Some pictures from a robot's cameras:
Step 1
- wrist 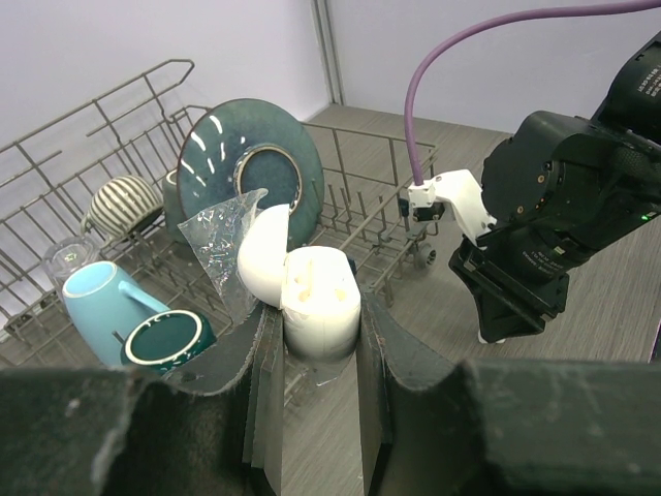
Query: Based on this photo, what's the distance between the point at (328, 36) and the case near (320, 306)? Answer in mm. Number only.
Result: 928
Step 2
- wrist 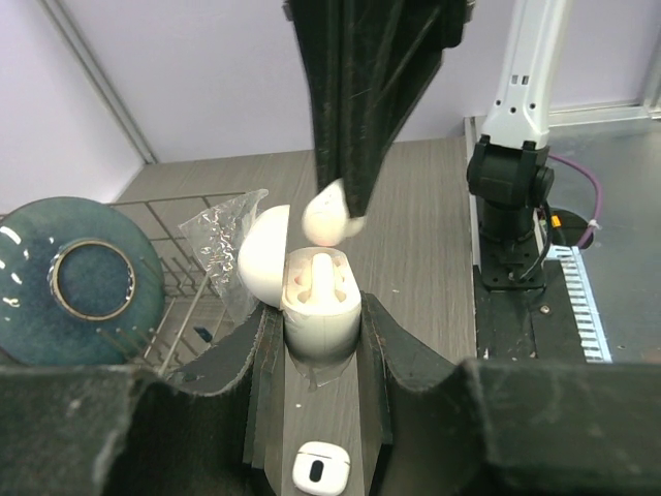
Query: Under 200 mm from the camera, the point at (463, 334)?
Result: Nope.
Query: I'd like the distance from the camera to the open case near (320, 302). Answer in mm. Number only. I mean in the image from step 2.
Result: 115
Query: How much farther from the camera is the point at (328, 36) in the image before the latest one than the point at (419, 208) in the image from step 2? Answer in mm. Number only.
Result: 276
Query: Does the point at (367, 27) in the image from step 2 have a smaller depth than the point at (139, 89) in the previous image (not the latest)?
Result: Yep.
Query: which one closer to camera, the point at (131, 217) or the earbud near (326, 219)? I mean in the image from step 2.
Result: earbud near (326, 219)
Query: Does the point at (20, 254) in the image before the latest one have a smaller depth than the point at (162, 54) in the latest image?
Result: Yep.
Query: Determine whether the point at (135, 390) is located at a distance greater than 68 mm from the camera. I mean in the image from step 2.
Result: Nope.
